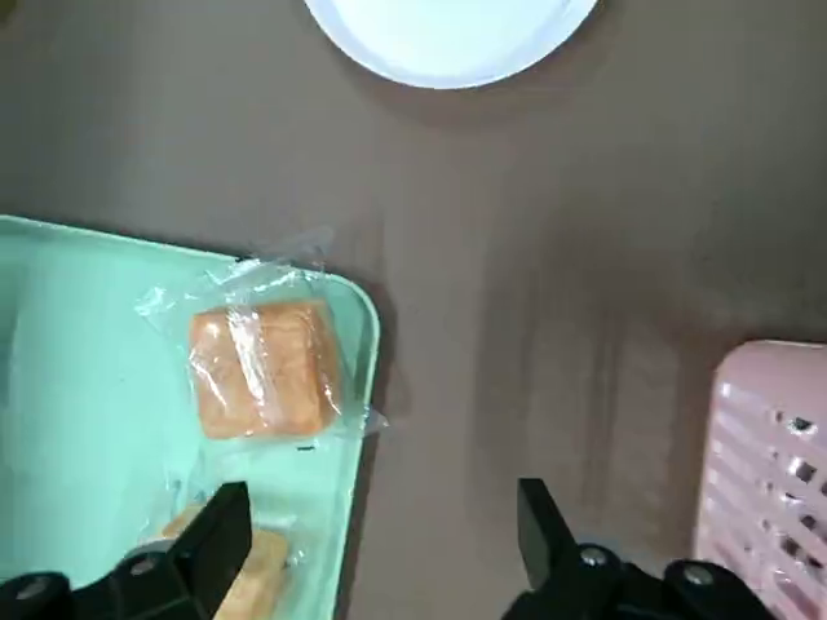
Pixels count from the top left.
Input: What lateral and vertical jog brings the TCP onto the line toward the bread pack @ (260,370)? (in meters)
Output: left by 0.076 metres and up by 0.010 metres
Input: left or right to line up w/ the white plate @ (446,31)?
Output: right
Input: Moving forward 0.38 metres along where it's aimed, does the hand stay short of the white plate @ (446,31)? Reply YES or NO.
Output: NO
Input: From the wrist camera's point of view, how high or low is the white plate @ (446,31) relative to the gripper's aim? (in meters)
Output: up by 0.202 metres
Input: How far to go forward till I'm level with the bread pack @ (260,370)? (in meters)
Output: 0.118 metres
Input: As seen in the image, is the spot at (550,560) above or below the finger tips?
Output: below
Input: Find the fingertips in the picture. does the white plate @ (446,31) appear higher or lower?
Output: higher
